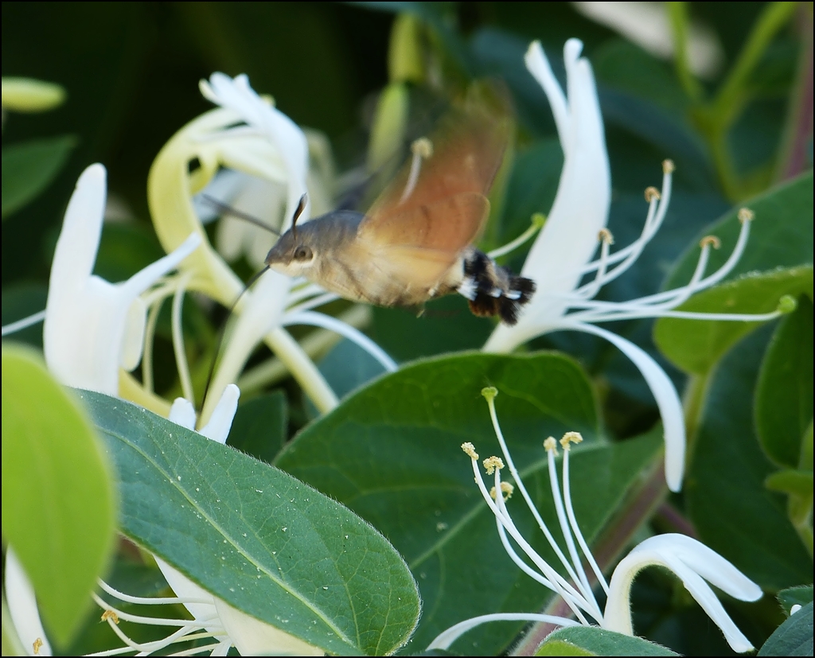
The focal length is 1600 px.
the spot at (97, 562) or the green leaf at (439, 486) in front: the spot at (97, 562)
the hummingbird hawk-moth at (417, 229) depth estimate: 183 millimeters
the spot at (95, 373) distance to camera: 180 millimeters
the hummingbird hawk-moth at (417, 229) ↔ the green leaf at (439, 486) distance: 35 millimeters
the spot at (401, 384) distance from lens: 197 millimeters
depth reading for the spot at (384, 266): 188 millimeters
